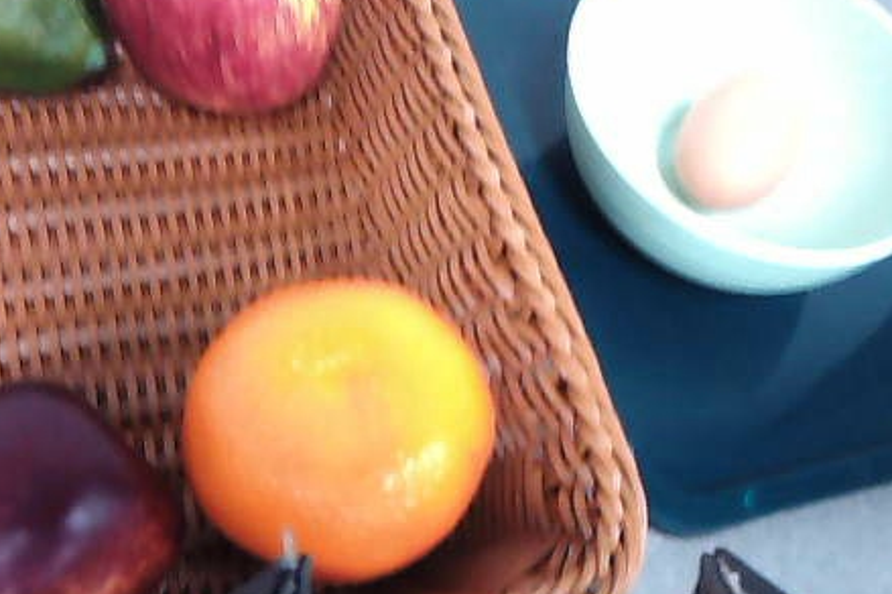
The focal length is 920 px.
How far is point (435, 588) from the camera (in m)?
0.243
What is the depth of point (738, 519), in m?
0.301
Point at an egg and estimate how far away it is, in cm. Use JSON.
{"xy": [742, 135], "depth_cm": 35.7}
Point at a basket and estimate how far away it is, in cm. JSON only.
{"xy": [70, 239], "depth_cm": 28.5}
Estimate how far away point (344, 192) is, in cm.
31.6
